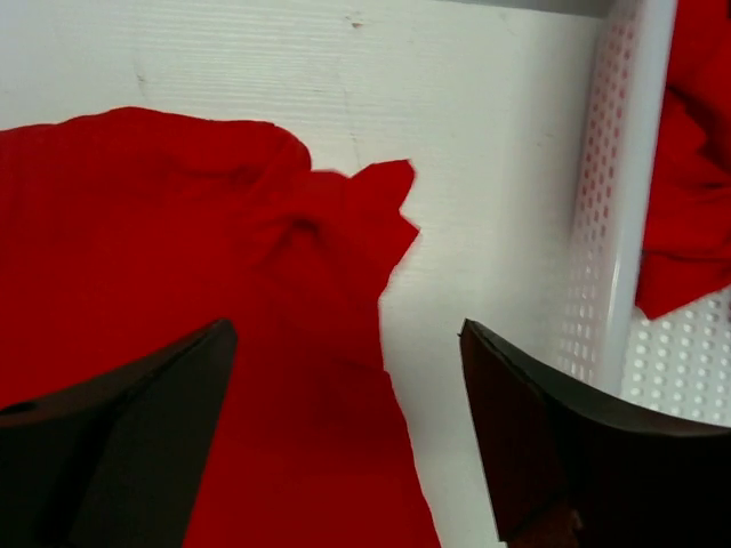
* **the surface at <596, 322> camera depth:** 21.0 cm
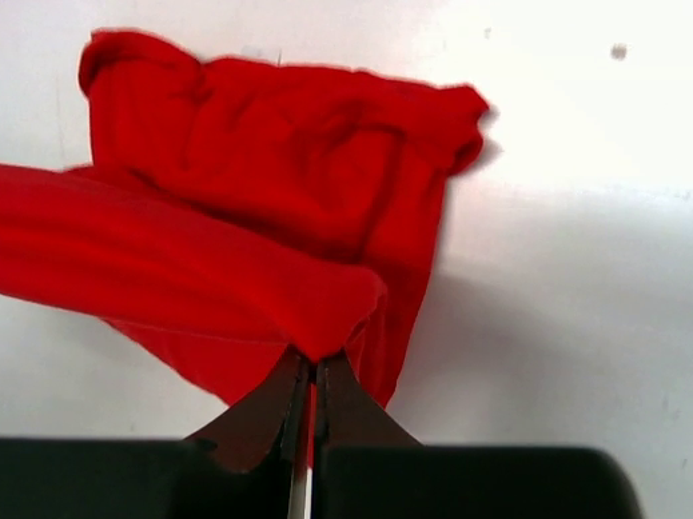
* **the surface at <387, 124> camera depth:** 25.2 cm
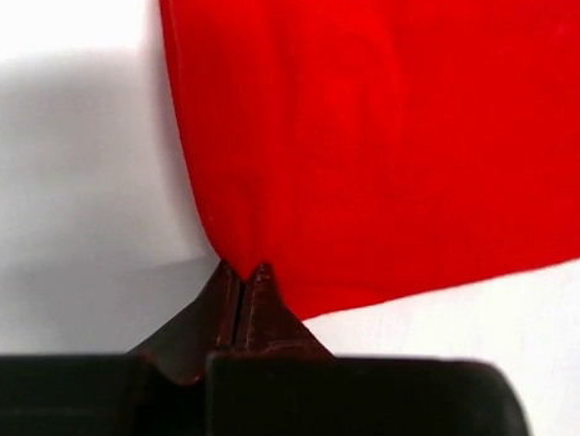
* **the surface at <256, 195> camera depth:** 14.7 cm
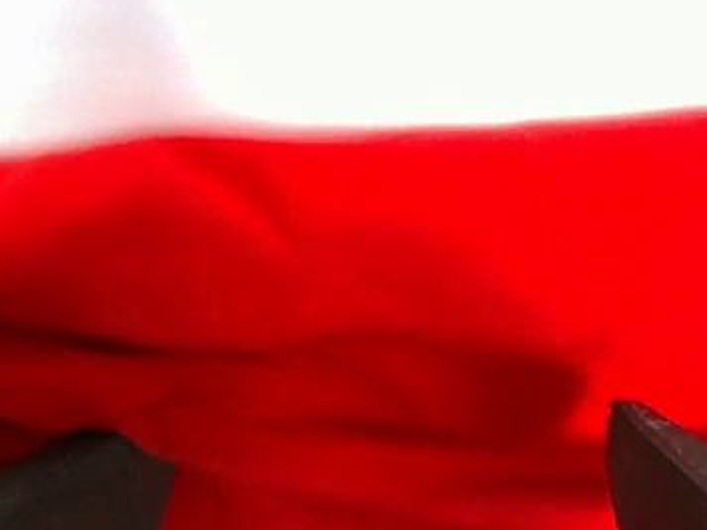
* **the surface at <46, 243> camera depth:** 12.2 cm
